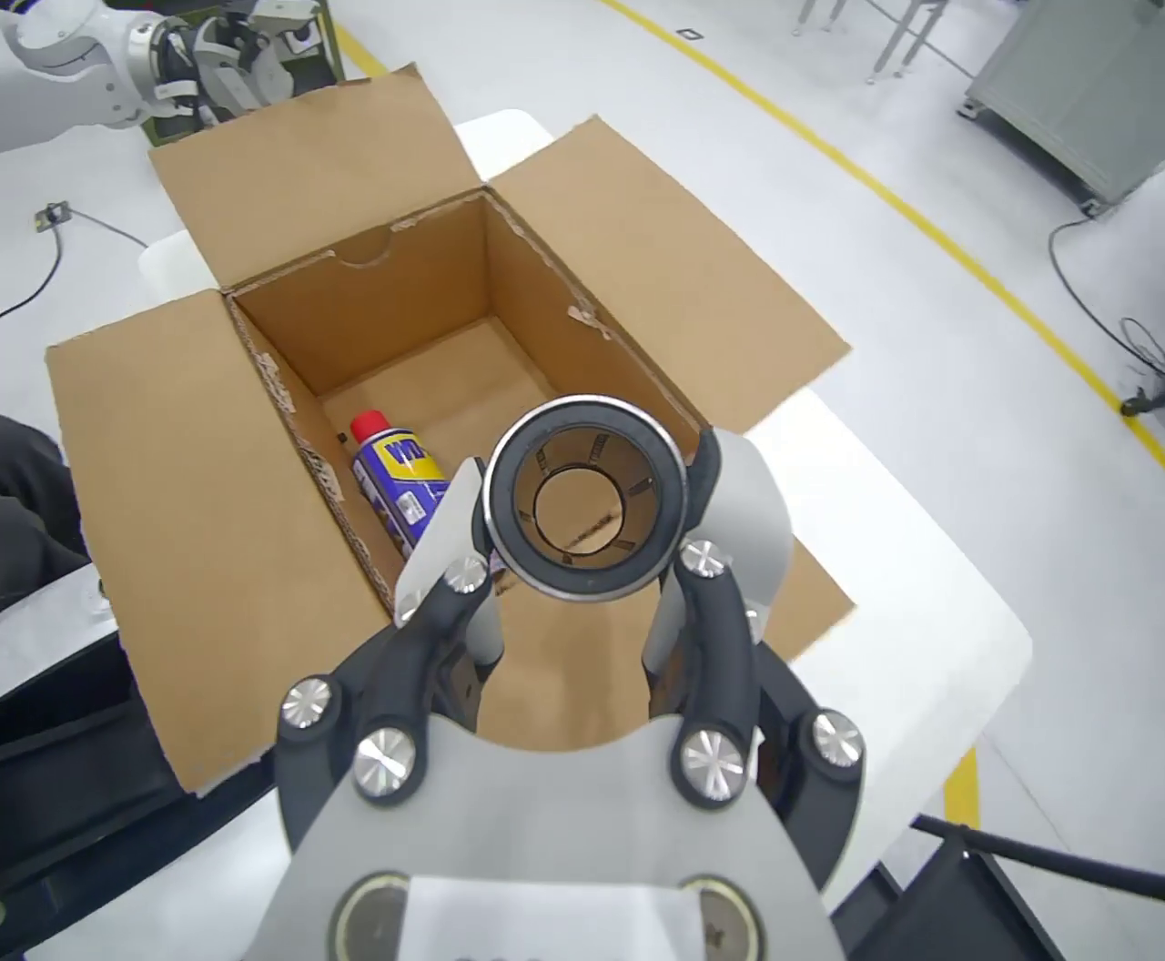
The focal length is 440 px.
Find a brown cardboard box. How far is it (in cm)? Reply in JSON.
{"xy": [398, 285], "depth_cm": 40.0}
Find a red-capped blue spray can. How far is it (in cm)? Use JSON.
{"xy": [398, 475], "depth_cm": 36.3}
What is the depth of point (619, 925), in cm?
4.3
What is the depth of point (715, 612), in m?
0.077
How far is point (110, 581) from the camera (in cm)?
22.3
